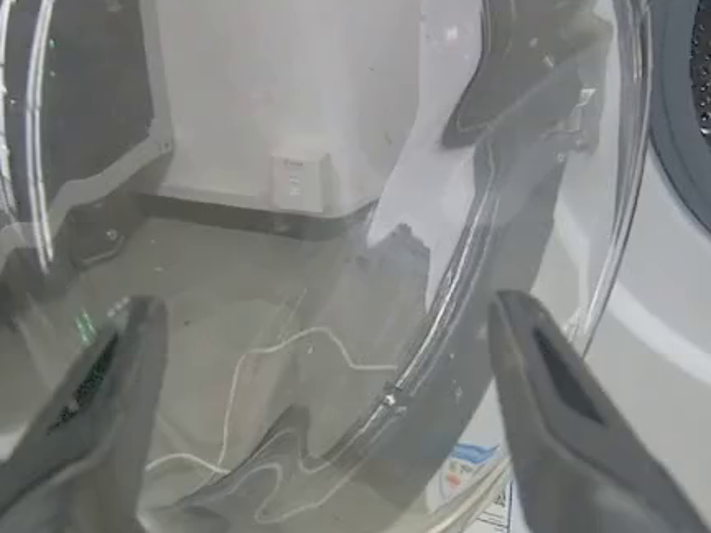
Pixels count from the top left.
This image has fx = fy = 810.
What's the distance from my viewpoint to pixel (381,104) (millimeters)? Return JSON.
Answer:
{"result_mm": 271}
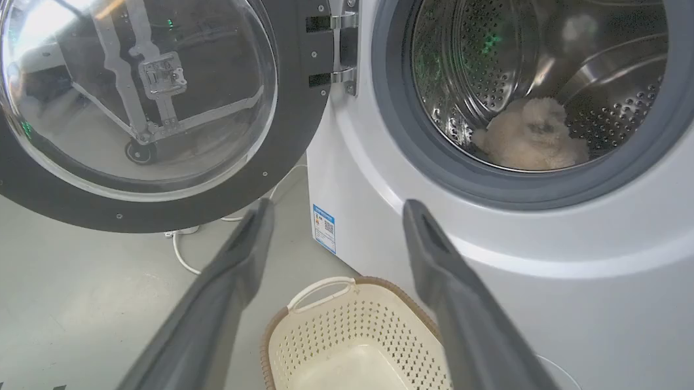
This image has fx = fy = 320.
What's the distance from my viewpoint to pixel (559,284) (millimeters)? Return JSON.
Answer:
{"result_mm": 382}
